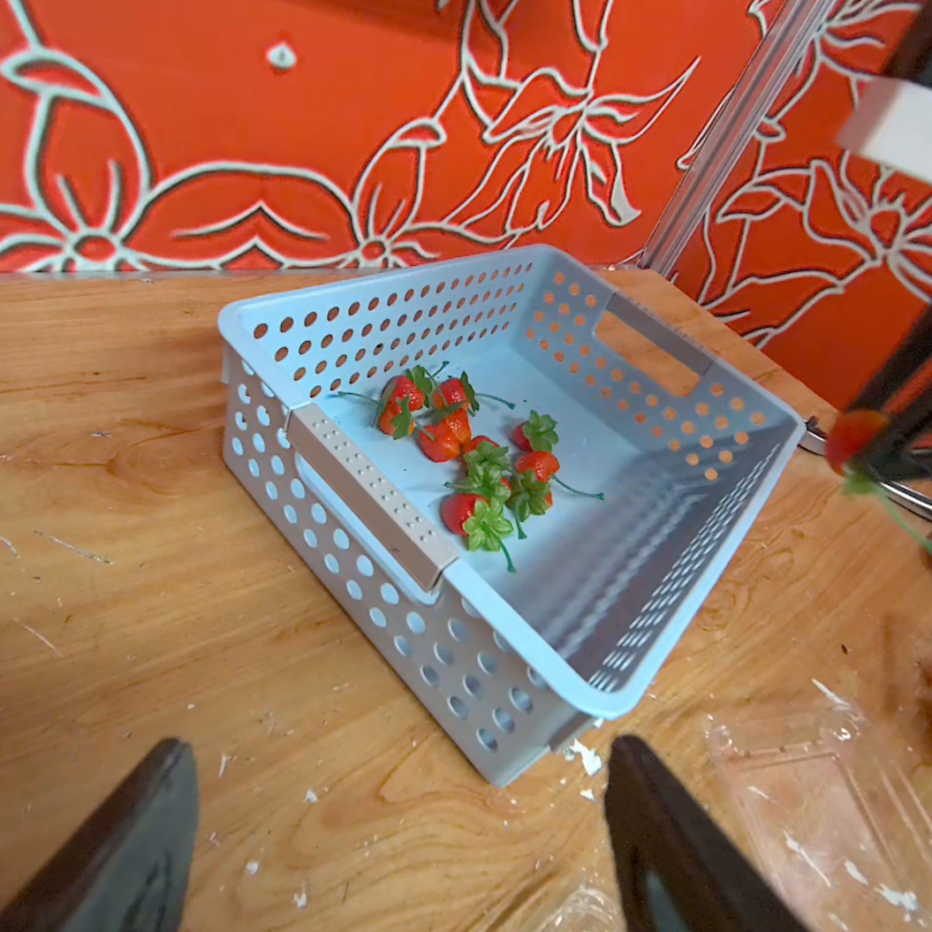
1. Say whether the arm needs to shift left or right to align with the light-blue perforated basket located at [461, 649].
Looks like right.
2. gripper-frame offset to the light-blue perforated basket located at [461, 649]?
You'd move 2.2 centimetres to the right, 7.1 centimetres down and 9.1 centimetres forward.
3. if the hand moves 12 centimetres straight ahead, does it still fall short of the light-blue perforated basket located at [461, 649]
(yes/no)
no
